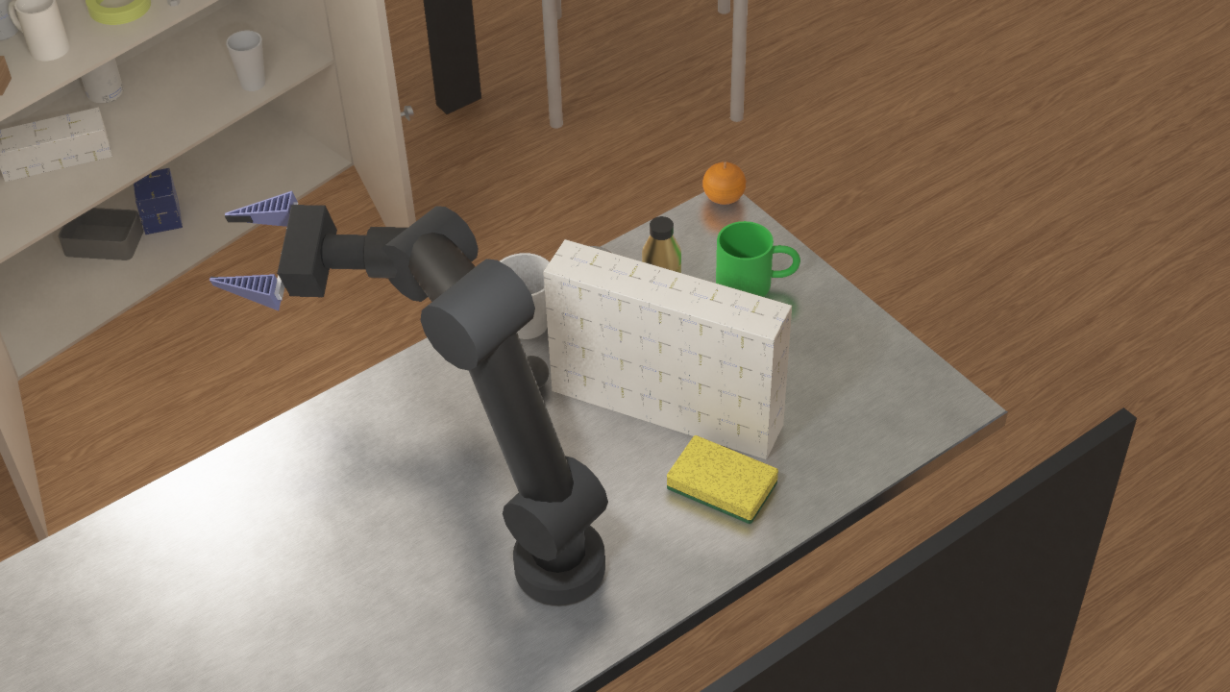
width of the box seen at x=667, y=347	0.30 m
the sponge seen at x=722, y=479 longest visible dimension	0.12 m
sensor-to-box seen at x=667, y=347 distance	2.04 m
the sponge seen at x=722, y=479 depth value	2.05 m
